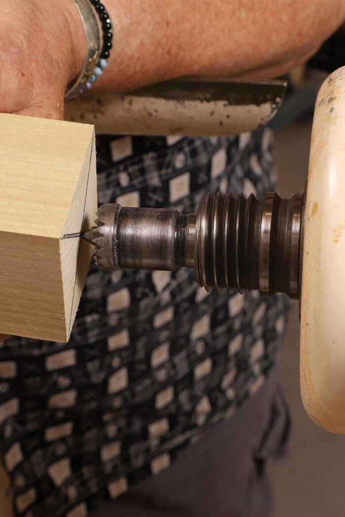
Prompt: Can you tell me which is farther away, the paint-splattered metal bar at x=181, y=109 or the darkened steel shaft at x=209, y=242? Answer in a sentence.
Response: Between the paint-splattered metal bar at x=181, y=109 and the darkened steel shaft at x=209, y=242, the greater distance from the camera belongs to the paint-splattered metal bar.

Prompt: What is the real-world size of the darkened steel shaft at x=209, y=242 at its longest? Answer in a sentence.
Response: The overall length of the darkened steel shaft at x=209, y=242 works out to 68 millimetres.

Prompt: Estimate how far the paint-splattered metal bar at x=181, y=109 lies from the darkened steel shaft at x=209, y=242 in the physical scene. Answer in a sentence.
Response: Taking depth into account, the darkened steel shaft at x=209, y=242 and the paint-splattered metal bar at x=181, y=109 are 100 millimetres apart.

